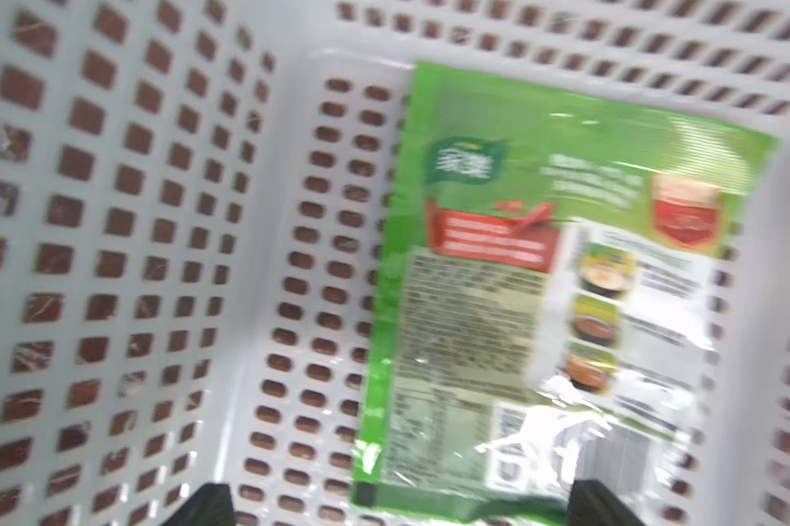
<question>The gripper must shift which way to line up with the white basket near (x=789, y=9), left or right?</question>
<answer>right</answer>
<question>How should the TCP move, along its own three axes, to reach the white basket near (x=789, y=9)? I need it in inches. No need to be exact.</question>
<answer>right 4 / up 4 / forward 3</answer>
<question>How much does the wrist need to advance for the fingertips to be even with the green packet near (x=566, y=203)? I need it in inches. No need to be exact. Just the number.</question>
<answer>3</answer>
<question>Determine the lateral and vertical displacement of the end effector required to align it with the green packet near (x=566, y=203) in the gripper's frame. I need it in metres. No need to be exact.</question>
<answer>right 0.06 / up 0.04</answer>
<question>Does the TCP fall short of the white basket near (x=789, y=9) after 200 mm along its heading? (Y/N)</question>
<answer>N</answer>
